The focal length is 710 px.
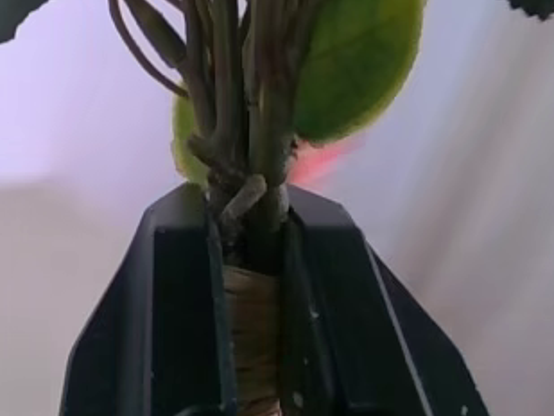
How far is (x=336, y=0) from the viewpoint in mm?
91

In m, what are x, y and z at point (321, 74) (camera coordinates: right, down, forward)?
(0.006, -0.017, 0.091)

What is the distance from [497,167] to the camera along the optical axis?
44.58 inches

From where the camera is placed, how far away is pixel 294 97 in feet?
0.298

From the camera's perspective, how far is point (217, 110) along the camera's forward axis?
3.61 inches

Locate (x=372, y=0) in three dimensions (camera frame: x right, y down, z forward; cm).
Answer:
(1.2, -2.6, 9.0)

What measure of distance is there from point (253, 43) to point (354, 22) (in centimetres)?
1.3

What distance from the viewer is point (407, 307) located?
78 millimetres

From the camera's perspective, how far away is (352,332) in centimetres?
7.2

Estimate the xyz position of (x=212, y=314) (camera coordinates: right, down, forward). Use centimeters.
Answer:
(-0.6, 1.0, 7.0)

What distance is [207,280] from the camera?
76mm

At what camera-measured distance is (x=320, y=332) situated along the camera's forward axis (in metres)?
0.072

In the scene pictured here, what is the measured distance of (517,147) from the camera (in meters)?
1.118
